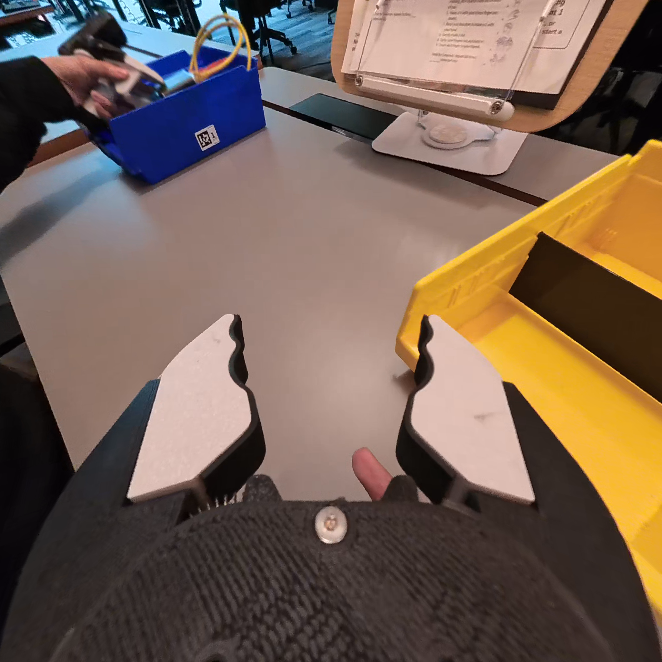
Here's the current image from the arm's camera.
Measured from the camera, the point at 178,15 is 330.6 centimeters away.
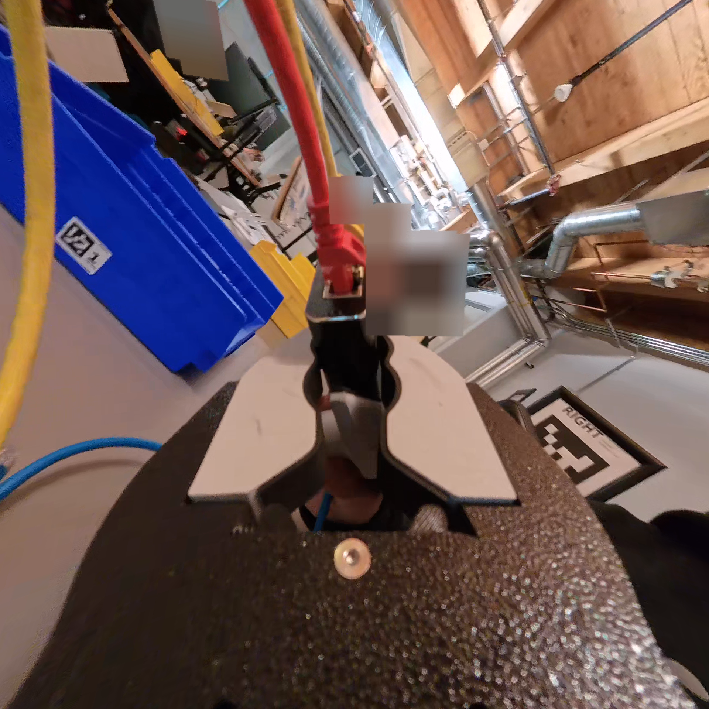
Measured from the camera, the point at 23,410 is 17.8 centimeters away.
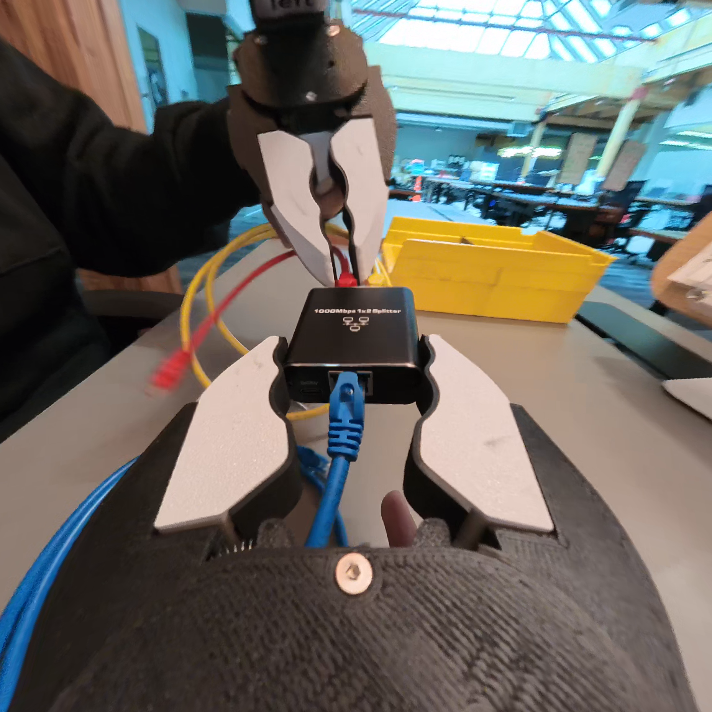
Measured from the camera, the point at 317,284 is 52.4 centimeters away.
